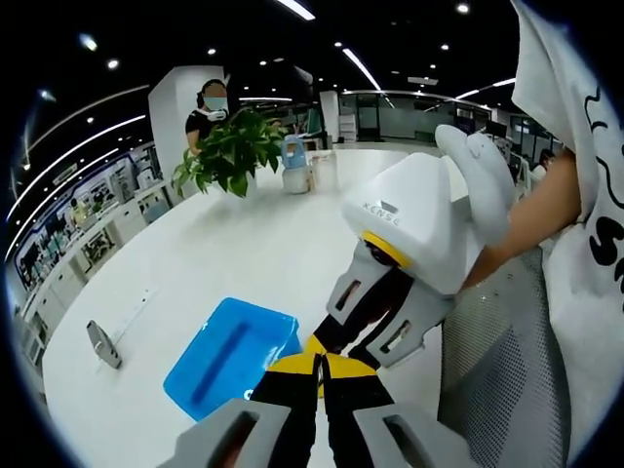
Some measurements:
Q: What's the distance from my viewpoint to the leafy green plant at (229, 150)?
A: Its depth is about 47.3 centimeters.
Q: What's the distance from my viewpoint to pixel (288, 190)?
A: Its depth is about 71.1 centimeters.
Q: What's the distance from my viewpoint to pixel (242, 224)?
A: Its depth is about 56.6 centimeters.
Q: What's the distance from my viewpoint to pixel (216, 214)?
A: Its depth is about 66.5 centimeters.
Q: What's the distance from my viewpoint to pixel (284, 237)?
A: Its depth is about 48.3 centimeters.
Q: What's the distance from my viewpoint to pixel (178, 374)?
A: Its depth is about 17.3 centimeters.
